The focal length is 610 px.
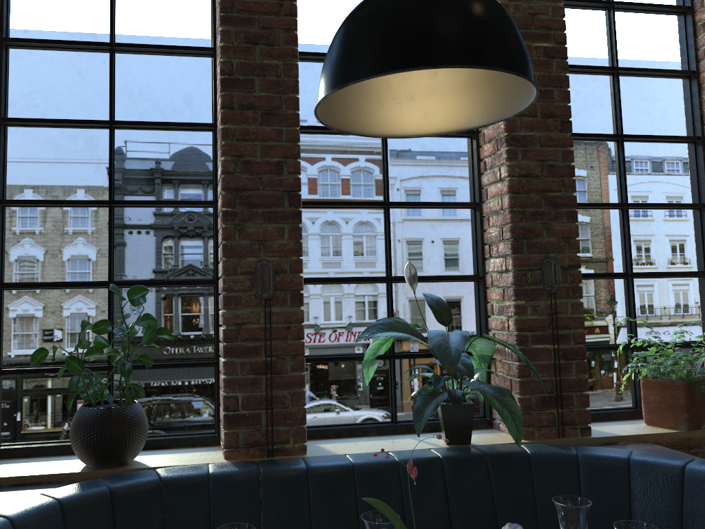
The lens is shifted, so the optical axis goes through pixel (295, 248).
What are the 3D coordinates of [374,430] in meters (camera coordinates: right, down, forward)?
(0.35, 0.79, 2.63)

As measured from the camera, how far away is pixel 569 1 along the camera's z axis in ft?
9.86

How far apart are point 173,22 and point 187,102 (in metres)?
0.37

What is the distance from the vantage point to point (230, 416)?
2.29 meters

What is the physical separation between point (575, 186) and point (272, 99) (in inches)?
53.5

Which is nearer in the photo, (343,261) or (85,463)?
(85,463)

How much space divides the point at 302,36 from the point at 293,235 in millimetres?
1005

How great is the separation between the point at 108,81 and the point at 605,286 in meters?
2.50

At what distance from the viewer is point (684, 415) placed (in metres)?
2.58

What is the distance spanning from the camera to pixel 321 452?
7.75 feet

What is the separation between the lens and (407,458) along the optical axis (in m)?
2.25

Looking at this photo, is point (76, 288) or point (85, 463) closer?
point (85, 463)

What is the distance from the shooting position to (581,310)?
101 inches

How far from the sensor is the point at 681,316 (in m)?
2.99

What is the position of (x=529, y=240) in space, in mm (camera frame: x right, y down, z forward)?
(991, -34, 2567)

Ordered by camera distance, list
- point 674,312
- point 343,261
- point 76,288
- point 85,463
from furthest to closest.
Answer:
point 674,312
point 343,261
point 76,288
point 85,463

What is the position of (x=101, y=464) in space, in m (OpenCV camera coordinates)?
(-0.69, 0.77, 2.17)

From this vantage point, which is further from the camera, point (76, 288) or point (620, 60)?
point (620, 60)

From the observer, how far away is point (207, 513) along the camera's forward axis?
6.75ft

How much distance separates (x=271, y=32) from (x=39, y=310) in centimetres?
148

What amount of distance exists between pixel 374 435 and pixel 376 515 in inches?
41.6

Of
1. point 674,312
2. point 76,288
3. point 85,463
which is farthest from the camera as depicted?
point 674,312

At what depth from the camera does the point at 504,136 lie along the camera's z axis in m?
2.61
